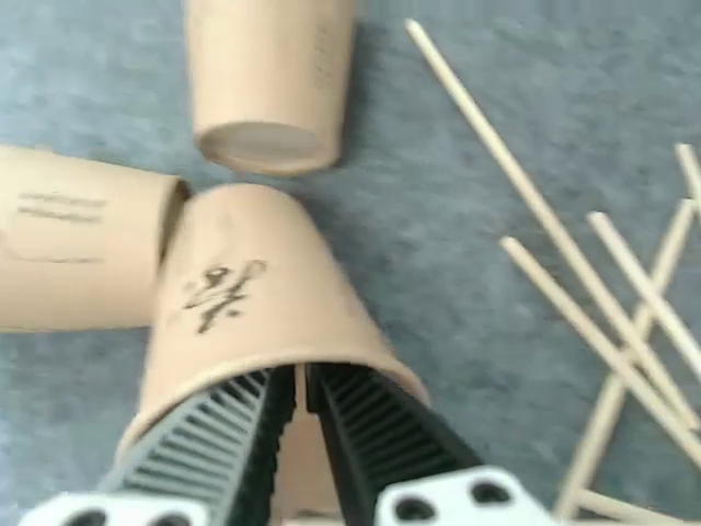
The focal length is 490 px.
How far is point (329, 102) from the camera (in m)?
0.18
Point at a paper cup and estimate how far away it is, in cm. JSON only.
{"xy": [85, 225], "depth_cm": 14.8}
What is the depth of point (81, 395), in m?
0.20
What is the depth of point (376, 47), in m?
0.23
